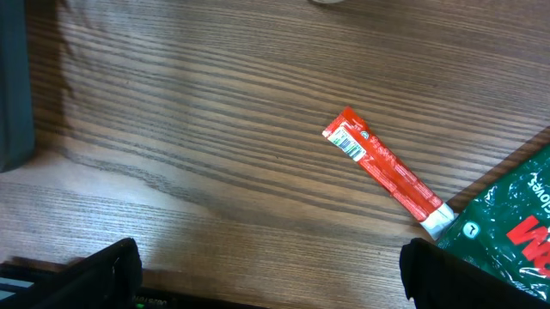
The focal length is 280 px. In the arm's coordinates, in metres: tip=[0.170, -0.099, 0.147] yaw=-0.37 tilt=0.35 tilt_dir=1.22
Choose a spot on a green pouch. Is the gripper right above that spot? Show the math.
Green pouch: pixel (497, 234)
Where the gripper would land: (275, 174)
Error right in the picture ~ 0.199 m
Error up in the picture ~ -0.051 m
Picture right, in the arm's axes = (cos(yaw), sin(yaw)) = (cos(-0.37), sin(-0.37)) = (0.932, -0.362)
Picture up, in the arm's axes = (-sin(yaw), cos(yaw)) = (0.362, 0.932)
Move = error right * picture right + error up * picture up = 0.199 * (0.932, -0.362) + (-0.051) * (0.362, 0.932) = (0.167, -0.120) m
Goal = tip + move = (0.170, -0.099) + (0.167, -0.120) = (0.337, -0.219) m
Distance to move = sqrt(0.167**2 + (-0.120)**2) = 0.206 m
Lined up (within 0.02 m)? 0.206 >= 0.02, so no
